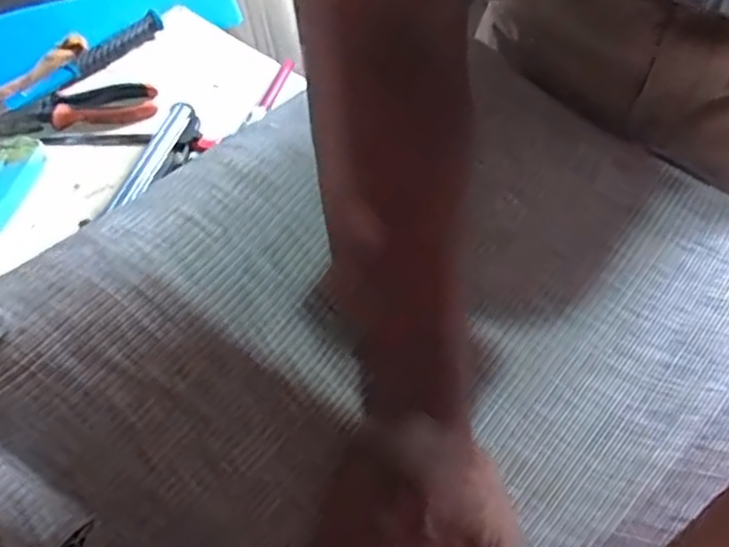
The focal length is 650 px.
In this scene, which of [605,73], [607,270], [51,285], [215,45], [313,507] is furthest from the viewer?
[215,45]

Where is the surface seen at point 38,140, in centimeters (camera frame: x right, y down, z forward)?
(-35.9, -14.7, 71.7)

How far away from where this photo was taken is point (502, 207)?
0.469 m

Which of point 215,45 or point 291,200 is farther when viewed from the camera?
point 215,45

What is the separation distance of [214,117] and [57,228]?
0.326m

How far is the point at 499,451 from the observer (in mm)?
405

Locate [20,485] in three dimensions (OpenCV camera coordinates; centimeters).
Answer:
(-17.3, 10.6, 32.7)

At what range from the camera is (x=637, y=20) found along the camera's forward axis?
0.551 meters

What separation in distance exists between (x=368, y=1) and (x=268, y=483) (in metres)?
0.269

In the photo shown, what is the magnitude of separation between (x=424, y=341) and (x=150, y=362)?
153 millimetres

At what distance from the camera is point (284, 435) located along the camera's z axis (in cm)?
38.8

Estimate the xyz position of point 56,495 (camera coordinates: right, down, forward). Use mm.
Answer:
(-160, 115, 337)

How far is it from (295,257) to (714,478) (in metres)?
0.266

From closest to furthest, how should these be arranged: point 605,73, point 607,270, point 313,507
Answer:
point 313,507 < point 607,270 < point 605,73

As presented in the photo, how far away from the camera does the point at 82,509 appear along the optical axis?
0.344 meters

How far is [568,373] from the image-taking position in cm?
42.0

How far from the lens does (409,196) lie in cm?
34.7

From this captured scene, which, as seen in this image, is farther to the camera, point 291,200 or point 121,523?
point 291,200

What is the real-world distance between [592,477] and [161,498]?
0.246 m

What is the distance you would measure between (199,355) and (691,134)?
0.456 m

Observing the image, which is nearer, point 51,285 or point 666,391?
point 51,285

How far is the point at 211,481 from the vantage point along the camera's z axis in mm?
372

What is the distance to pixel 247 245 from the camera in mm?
396
